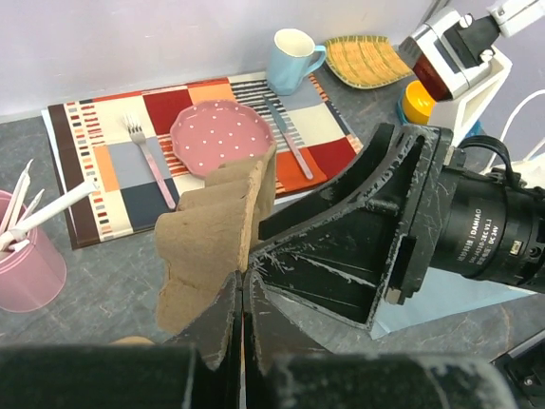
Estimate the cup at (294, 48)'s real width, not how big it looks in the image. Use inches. 4.6 in or so.
